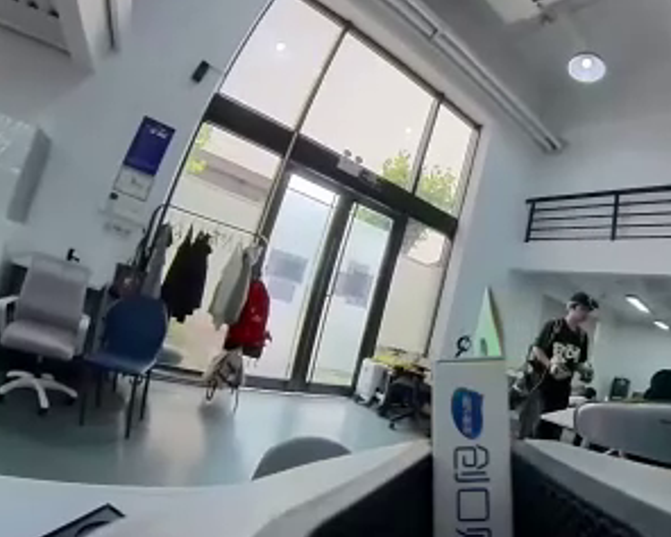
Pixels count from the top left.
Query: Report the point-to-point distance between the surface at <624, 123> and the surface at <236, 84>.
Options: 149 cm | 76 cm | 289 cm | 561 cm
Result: 561 cm
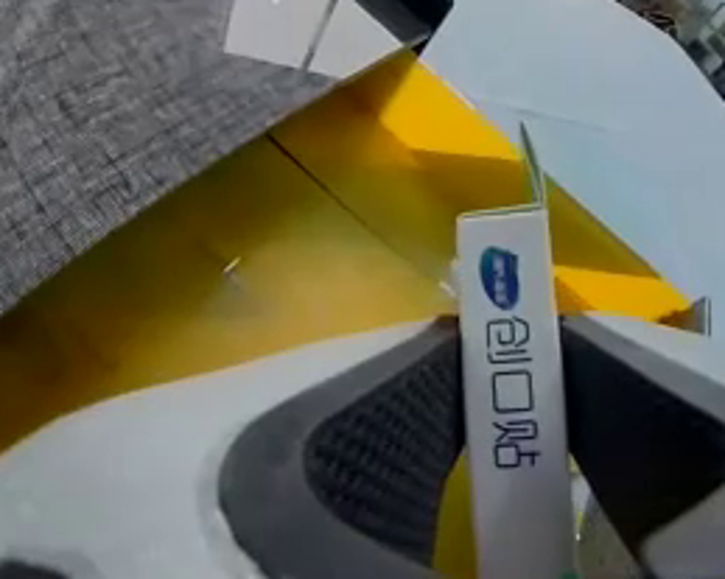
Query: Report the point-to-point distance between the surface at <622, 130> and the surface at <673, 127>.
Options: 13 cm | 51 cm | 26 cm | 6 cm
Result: 13 cm
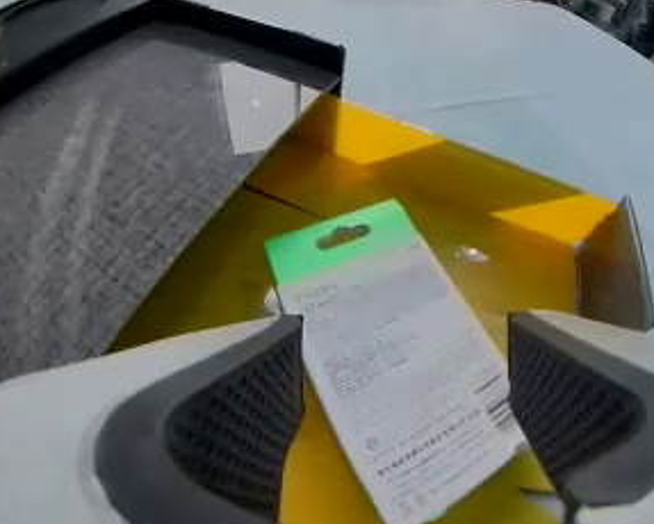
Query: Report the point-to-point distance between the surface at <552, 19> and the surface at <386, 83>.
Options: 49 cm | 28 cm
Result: 49 cm
